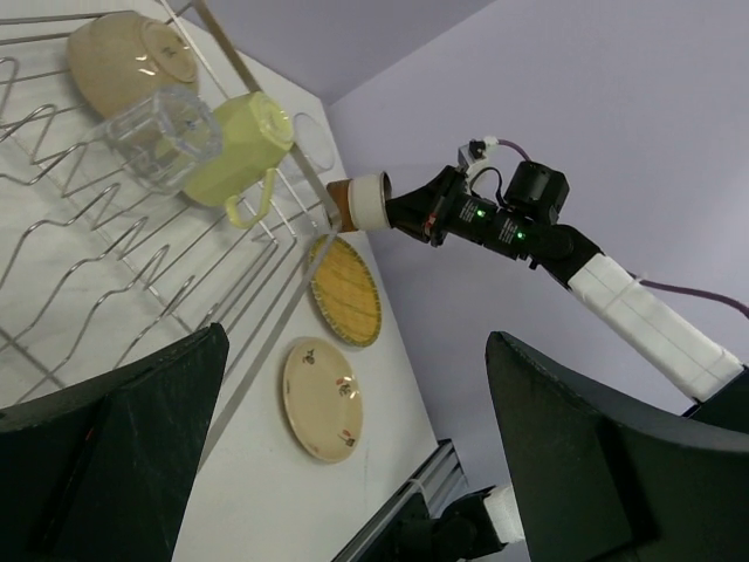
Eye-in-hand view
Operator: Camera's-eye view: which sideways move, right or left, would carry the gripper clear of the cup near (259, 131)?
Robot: right
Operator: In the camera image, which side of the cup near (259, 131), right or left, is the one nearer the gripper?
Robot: right
